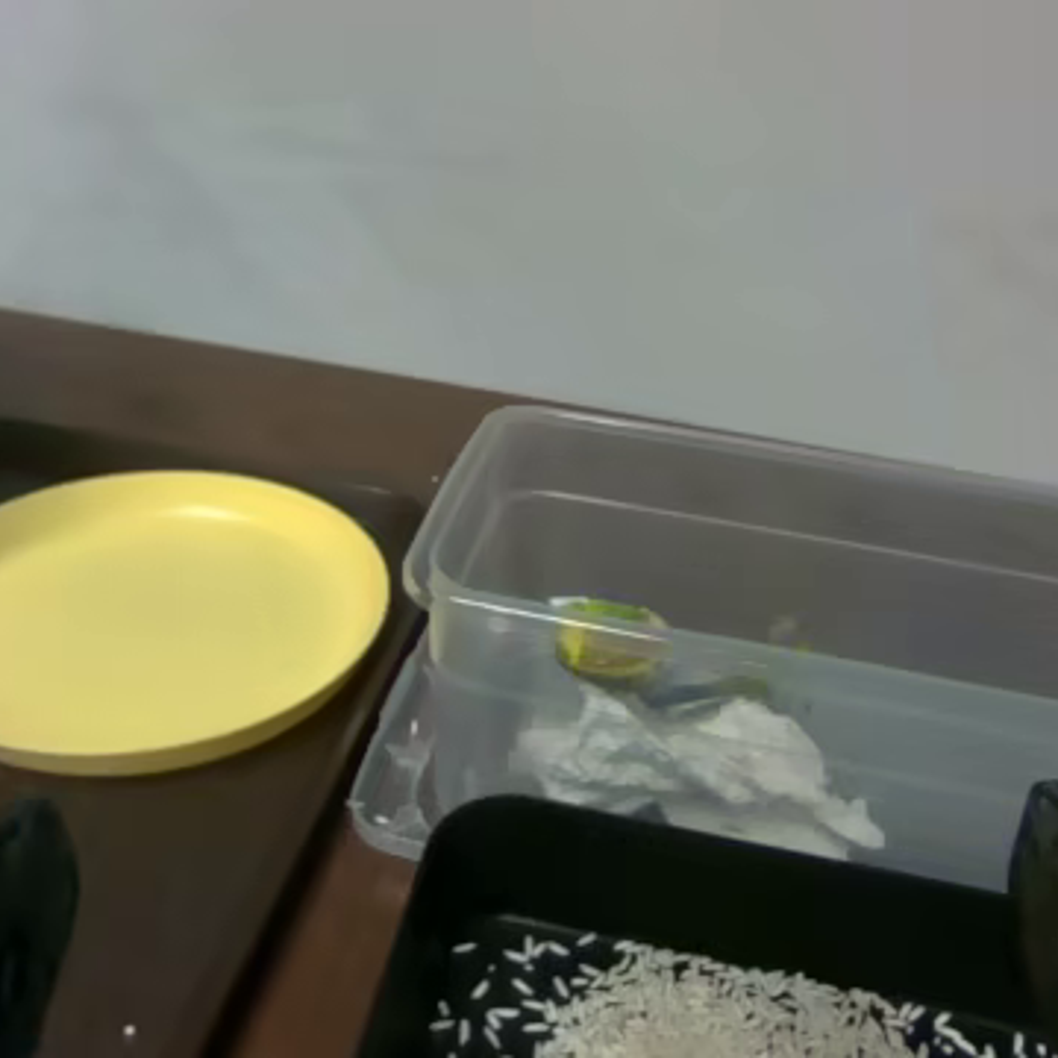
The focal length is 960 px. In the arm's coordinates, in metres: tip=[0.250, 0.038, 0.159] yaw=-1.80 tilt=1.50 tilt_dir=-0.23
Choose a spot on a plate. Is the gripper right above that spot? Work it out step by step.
Plate: pixel (136, 612)
Going straight down, the gripper lands: below the image
Offset right in the image ≈ -0.147 m
Offset up in the image ≈ 0.252 m
Image right, in the arm's axes = (cos(yaw), sin(yaw)) = (cos(-1.80), sin(-1.80)) = (-0.227, -0.974)
Image up, in the arm's axes = (-sin(yaw), cos(yaw)) = (0.974, -0.227)
Move = offset right × image right + offset up × image up = -0.147 × (-0.227, -0.974) + 0.252 × (0.974, -0.227) = (0.279, 0.086) m
Target = tip + move = (0.250, 0.038) + (0.279, 0.086) = (0.529, 0.124) m
Distance to move = √(0.279² + 0.086²) = 0.292 m
Lined up (within 0.02 m)? 0.292 ≥ 0.02, so no
